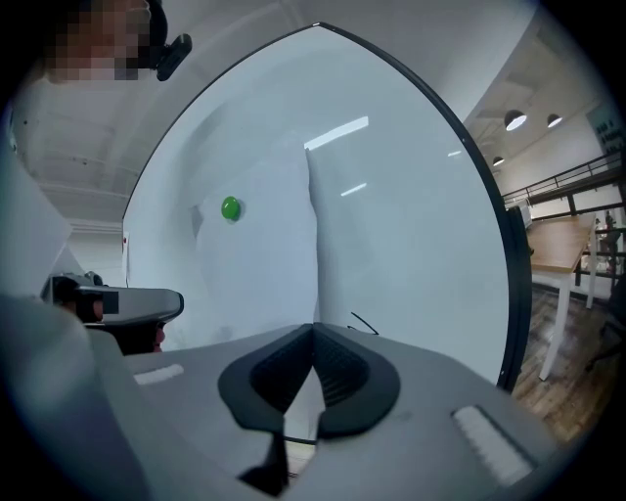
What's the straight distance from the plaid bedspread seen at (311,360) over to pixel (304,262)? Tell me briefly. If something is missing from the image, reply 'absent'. absent
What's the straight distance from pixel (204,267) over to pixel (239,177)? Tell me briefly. The distance of pixel (204,267) from pixel (239,177) is about 14.2 cm.
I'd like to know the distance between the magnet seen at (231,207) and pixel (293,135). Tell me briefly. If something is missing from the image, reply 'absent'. The 3D distance between the magnet seen at (231,207) and pixel (293,135) comes to 11.7 cm.
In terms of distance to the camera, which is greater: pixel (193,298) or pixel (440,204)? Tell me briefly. Depth comparison of pixel (193,298) and pixel (440,204): the farther is pixel (193,298).
